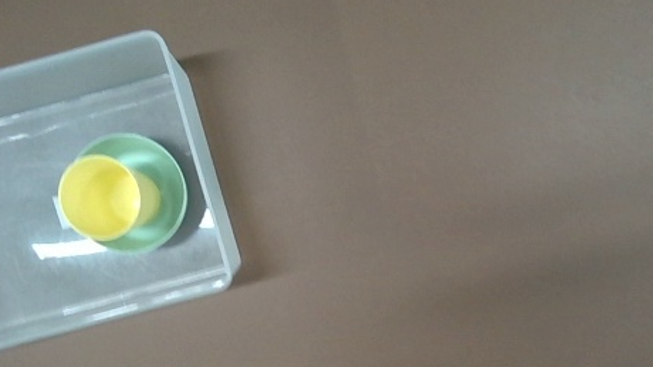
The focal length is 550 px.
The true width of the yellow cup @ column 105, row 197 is 8.5 cm.
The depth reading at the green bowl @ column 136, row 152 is 55.5 cm.
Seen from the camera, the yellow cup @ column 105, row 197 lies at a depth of 52.7 cm.
